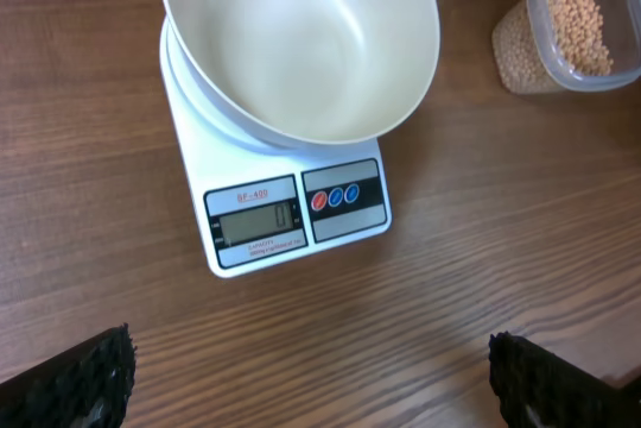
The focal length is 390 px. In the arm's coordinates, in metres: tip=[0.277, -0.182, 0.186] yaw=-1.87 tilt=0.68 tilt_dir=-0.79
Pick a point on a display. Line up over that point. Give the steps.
Display: pixel (252, 216)
Spot straight below the gripper: (221, 295)
Error right in the image ≈ 0.016 m
Error up in the image ≈ 0.055 m
Image right, in the arm's axes = (cos(yaw), sin(yaw)) = (cos(-1.87), sin(-1.87)) = (-0.295, -0.956)
Image up, in the arm's axes = (-sin(yaw), cos(yaw)) = (0.956, -0.295)
Move = error right × image right + error up × image up = 0.016 × (-0.295, -0.956) + 0.055 × (0.956, -0.295) = (0.048, -0.032) m
New position = tip + move = (0.277, -0.182) + (0.048, -0.032) = (0.325, -0.214) m
Distance to move = √(0.048² + (-0.032)²) = 0.058 m
Lined up before the move (within 0.02 m)? 0.058 ≥ 0.02, so no
